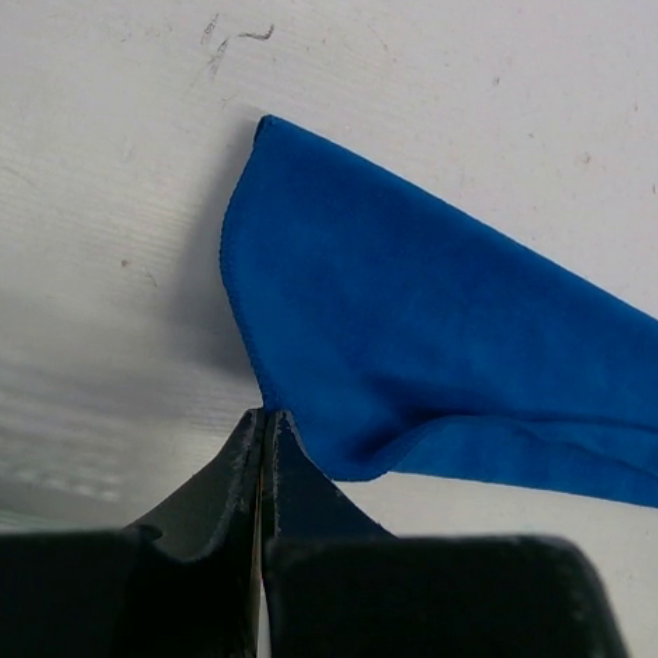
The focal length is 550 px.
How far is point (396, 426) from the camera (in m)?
0.272
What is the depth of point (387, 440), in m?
0.270
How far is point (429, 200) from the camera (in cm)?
26.0
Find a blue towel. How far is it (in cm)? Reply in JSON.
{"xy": [423, 346], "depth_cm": 27.0}
